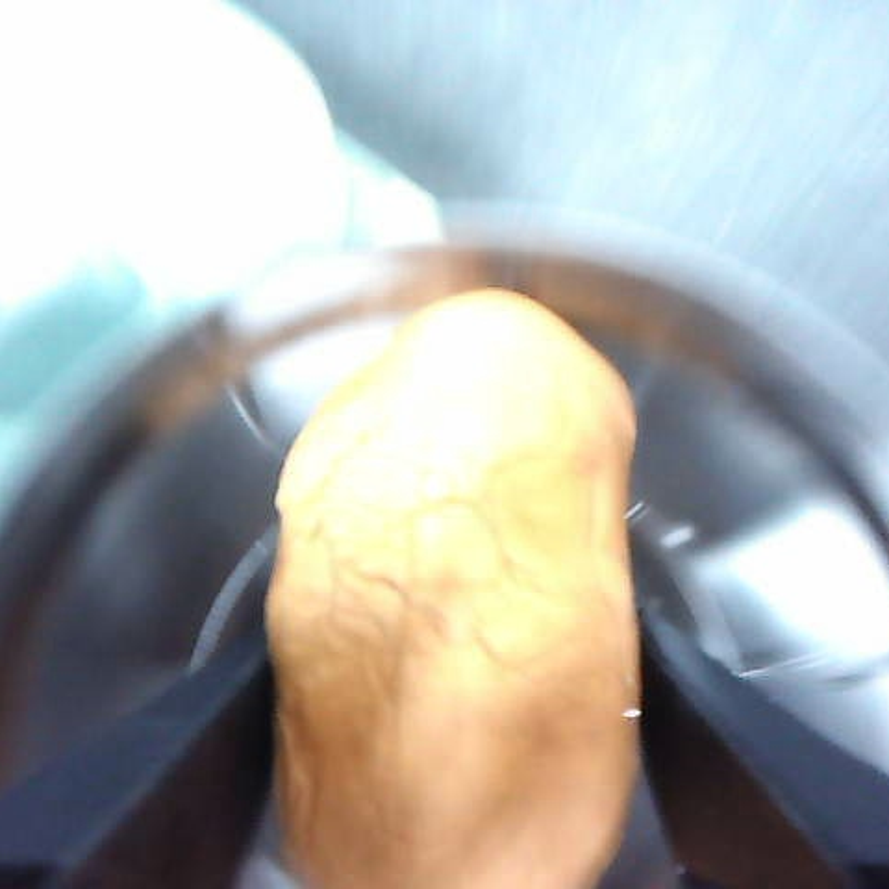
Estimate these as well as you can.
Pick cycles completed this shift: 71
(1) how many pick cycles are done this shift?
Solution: 71 cycles
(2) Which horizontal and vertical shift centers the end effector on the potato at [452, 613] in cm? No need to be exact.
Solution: 0 centimetres left and 2 centimetres up.
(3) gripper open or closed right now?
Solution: closed around a tan, lumpy object
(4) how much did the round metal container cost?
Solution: can't tell from a photo
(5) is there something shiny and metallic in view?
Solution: yes
